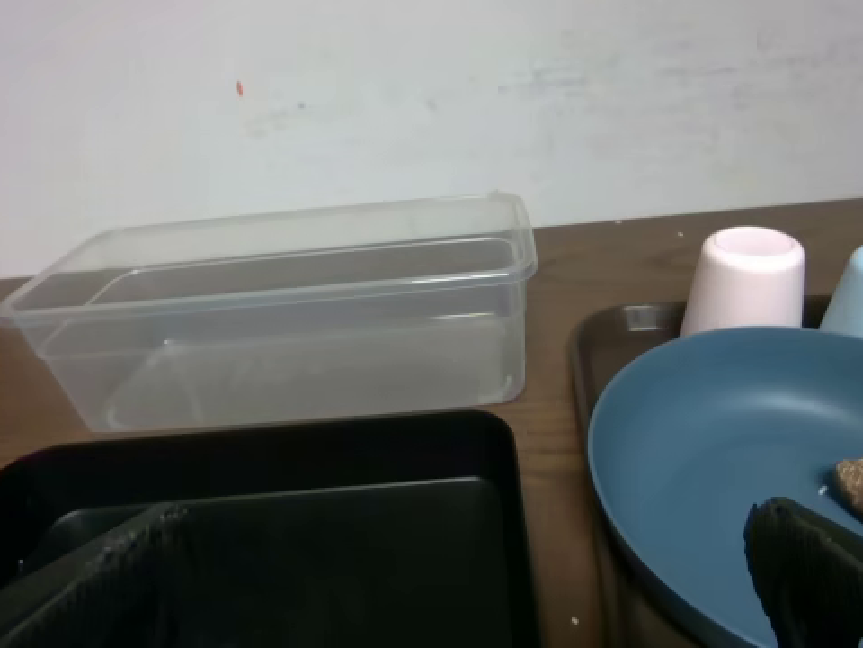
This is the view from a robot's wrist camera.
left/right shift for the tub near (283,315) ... left 10.8 centimeters
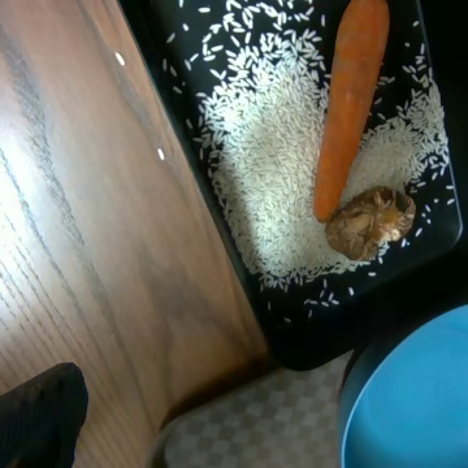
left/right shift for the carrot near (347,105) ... right 3.6 centimeters
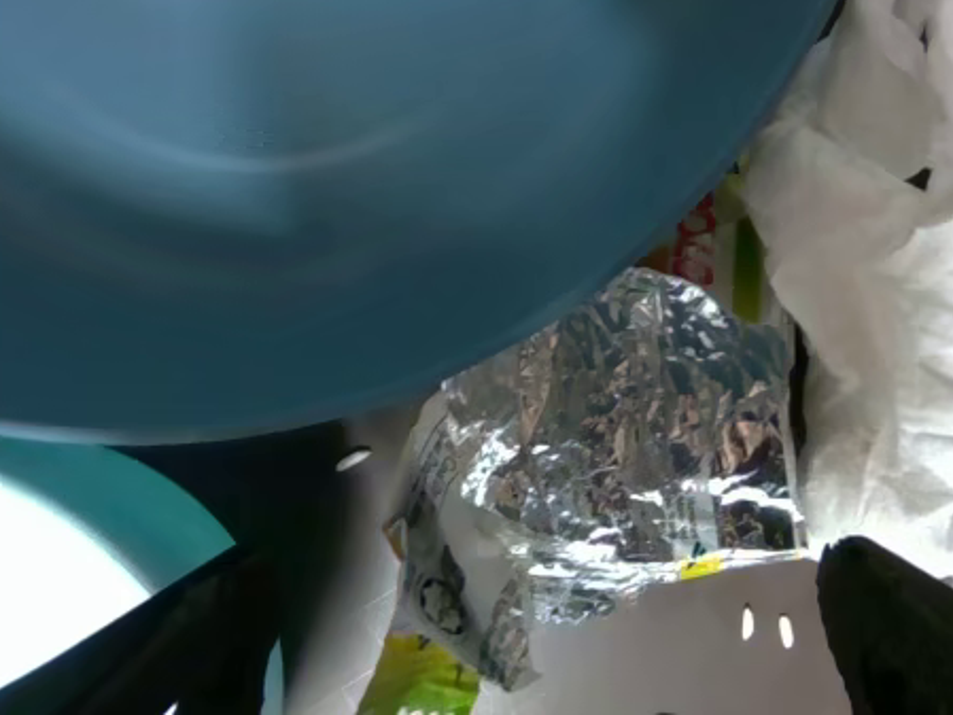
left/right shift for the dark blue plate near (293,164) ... left 4.9 centimeters
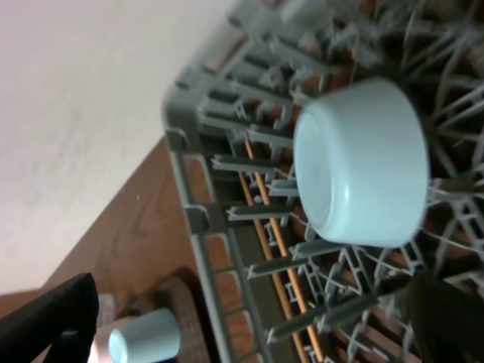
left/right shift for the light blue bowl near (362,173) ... right 6.1 centimeters
